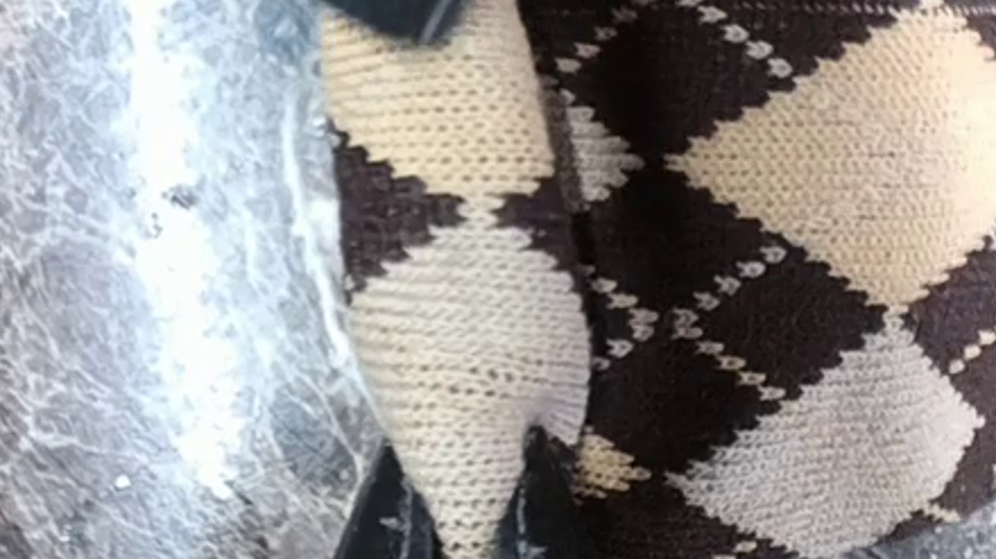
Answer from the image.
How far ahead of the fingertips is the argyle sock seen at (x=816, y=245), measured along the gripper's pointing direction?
Approximately 0.7in
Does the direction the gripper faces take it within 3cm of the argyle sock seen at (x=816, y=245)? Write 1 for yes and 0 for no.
0
